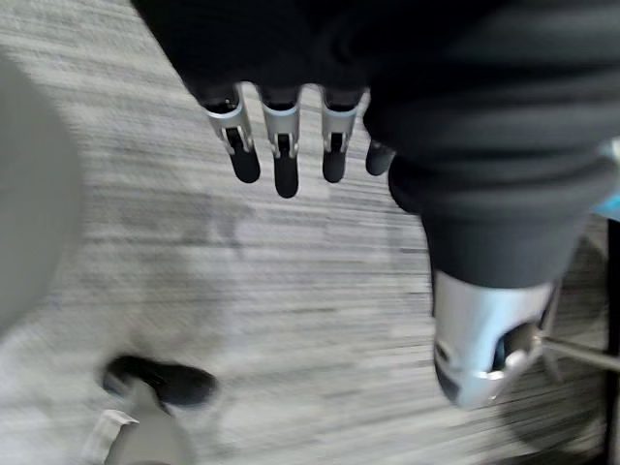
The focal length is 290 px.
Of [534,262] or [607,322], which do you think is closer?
[534,262]

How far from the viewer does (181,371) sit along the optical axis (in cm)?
51.7

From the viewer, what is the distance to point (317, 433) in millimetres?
630

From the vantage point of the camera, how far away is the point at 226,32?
0.215 feet

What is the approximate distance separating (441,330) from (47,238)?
1.838 ft

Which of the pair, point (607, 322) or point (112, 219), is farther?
point (607, 322)

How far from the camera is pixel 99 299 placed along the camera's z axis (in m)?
0.465

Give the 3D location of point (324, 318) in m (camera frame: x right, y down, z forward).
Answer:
(0.011, 0.167, 0.629)

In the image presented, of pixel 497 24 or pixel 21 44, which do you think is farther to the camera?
pixel 21 44

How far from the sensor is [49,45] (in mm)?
440

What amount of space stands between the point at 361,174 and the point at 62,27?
0.573 metres

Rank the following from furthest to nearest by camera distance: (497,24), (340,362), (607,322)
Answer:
(607,322), (340,362), (497,24)

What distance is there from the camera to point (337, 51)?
0.060 metres

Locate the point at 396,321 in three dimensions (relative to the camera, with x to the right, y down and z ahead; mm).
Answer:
(188, 195, 708)

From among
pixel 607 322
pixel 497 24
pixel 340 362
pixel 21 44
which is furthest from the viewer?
pixel 607 322

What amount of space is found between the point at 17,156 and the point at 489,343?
606mm

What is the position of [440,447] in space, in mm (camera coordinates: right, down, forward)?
(321, 548, 778)

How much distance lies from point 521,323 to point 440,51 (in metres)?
0.062

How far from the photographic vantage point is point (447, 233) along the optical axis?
0.064 metres

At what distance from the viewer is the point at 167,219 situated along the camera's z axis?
0.505 metres

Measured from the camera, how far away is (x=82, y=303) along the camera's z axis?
45.5 centimetres

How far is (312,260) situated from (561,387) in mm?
1039

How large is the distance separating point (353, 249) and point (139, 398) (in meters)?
0.471
